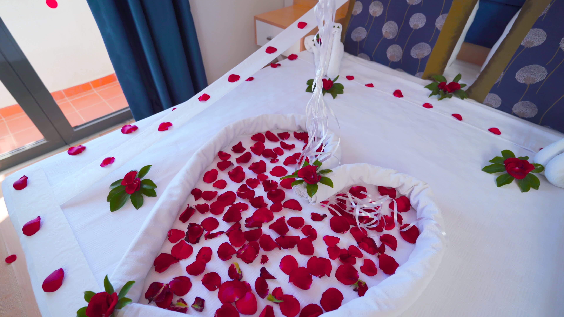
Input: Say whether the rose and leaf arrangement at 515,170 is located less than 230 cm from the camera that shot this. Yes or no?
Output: Yes
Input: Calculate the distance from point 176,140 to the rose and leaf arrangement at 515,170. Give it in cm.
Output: They're about 116 cm apart.
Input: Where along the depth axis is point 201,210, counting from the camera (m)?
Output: Somewhere near 0.90 m.
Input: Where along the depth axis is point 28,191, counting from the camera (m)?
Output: Approximately 0.93 m.
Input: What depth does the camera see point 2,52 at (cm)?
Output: 146 cm, roughly.
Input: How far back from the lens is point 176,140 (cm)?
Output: 112 cm.
